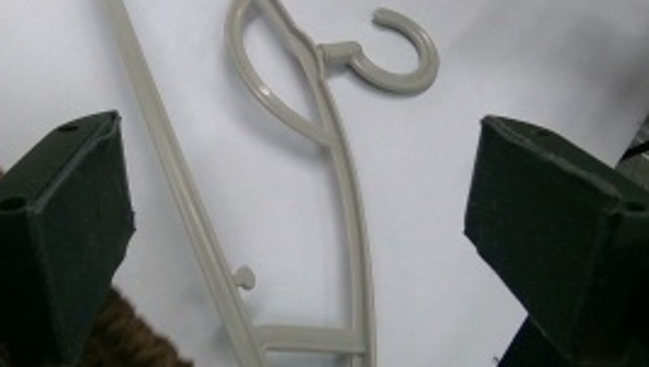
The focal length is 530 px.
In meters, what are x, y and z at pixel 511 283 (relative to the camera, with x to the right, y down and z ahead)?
(0.035, 0.019, 0.104)

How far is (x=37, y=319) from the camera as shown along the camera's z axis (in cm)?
7.6

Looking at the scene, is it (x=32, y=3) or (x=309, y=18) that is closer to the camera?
(x=32, y=3)

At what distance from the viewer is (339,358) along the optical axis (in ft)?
0.75

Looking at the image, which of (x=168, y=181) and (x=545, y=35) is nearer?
(x=168, y=181)

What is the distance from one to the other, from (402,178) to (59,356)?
0.23 metres

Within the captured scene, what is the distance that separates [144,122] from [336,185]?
0.10 metres

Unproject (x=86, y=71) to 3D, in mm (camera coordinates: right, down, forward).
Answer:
(-126, -59, 269)

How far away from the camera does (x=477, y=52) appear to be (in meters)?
0.35

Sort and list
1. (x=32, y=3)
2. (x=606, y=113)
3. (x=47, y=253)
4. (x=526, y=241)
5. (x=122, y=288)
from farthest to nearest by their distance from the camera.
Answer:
(x=606, y=113) → (x=32, y=3) → (x=122, y=288) → (x=526, y=241) → (x=47, y=253)

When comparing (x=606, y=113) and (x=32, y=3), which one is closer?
(x=32, y=3)

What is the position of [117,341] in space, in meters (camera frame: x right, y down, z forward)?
(-0.042, 0.032, 0.103)

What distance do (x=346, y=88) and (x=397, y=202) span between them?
0.08 meters

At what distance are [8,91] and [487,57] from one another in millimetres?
285

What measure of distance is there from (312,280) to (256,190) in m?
0.05

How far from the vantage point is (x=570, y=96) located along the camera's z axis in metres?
0.36

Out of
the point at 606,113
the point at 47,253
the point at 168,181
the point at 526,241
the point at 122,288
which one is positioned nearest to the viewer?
the point at 47,253

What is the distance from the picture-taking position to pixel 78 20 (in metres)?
0.28

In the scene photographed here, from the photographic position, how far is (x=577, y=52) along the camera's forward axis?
380 millimetres

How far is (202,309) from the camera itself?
0.23 m

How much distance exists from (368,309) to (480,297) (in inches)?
2.53

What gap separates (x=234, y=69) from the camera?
0.969 feet

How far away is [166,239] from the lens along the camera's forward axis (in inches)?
9.28
